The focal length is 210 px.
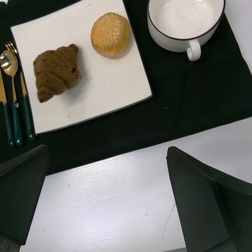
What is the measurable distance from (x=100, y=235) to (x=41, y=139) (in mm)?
195

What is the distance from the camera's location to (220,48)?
0.327 m

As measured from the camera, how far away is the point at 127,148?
336 mm

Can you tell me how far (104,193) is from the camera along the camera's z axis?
1.136 ft

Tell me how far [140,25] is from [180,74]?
0.360 feet

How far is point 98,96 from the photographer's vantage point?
0.345 m

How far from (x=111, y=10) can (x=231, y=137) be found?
11.25 inches

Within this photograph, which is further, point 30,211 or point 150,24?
point 150,24

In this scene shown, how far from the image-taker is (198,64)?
13.01 inches

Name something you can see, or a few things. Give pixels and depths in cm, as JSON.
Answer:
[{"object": "paler bun", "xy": [110, 34], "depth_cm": 31.3}, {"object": "plate", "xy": [99, 89], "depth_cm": 34.6}, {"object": "bread", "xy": [55, 70], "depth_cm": 30.7}]

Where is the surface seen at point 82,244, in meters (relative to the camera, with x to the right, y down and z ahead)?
(-0.075, 0.200, 0.345)

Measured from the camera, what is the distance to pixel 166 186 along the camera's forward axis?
332 millimetres

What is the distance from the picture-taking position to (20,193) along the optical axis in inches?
4.17

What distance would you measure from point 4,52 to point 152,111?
0.299m

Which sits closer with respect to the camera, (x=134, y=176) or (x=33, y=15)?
(x=134, y=176)

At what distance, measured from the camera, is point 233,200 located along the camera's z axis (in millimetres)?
65

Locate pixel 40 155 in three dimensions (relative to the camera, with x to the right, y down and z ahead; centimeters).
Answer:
(-5.6, 1.9, 13.3)

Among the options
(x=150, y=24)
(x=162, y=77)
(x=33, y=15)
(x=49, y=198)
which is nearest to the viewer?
(x=150, y=24)
